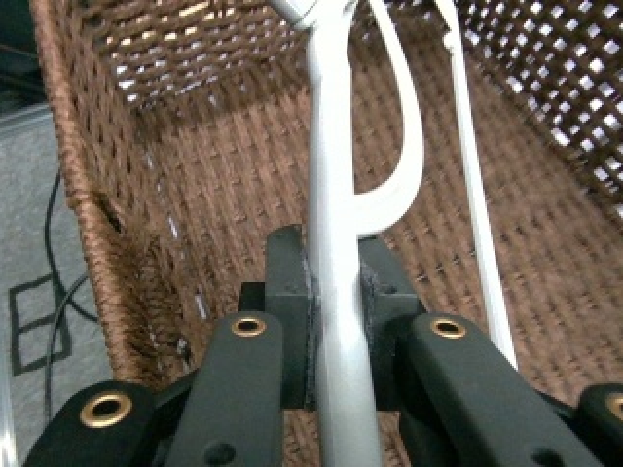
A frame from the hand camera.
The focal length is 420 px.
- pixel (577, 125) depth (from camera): 10.3 inches
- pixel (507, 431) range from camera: 2.1 inches
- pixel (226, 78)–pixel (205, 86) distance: 0.6 inches
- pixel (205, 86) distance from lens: 11.7 inches
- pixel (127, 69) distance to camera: 10.1 inches
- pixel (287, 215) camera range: 10.2 inches
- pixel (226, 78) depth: 11.8 inches
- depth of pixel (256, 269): 9.6 inches
